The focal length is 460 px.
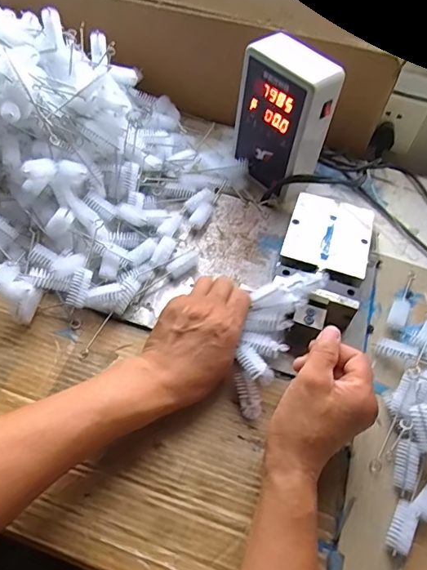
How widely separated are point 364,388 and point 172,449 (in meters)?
0.182

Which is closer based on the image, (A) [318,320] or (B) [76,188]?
(A) [318,320]

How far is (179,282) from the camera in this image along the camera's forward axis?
0.535 m

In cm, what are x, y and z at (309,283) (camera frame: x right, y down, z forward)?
(9.7, -0.1, 46.3)

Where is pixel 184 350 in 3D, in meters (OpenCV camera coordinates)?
(-0.026, 0.060, 0.422)

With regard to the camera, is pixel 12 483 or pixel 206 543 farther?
pixel 206 543

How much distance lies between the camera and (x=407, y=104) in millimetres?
661

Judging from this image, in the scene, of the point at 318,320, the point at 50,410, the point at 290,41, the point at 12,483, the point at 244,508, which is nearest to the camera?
the point at 12,483

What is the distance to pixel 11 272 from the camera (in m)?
0.463

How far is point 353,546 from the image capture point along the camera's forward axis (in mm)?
388

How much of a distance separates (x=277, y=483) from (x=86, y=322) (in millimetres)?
258

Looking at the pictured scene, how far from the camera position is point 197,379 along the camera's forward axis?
1.378 feet

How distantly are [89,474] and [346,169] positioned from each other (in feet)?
1.666

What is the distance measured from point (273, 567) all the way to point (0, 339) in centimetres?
33.9

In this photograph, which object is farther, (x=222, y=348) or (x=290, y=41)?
(x=290, y=41)

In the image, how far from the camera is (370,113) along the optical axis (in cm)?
65.1

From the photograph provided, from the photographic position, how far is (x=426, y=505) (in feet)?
1.303

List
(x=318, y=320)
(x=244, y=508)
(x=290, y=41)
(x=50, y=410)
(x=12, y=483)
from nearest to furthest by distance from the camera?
(x=12, y=483), (x=50, y=410), (x=244, y=508), (x=318, y=320), (x=290, y=41)

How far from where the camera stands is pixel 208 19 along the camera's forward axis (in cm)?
59.3

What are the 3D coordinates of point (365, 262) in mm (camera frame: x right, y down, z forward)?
(172, -25, 516)

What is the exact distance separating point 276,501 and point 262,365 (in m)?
0.119

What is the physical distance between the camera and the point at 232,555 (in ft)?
1.254

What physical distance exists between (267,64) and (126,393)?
39.6 centimetres
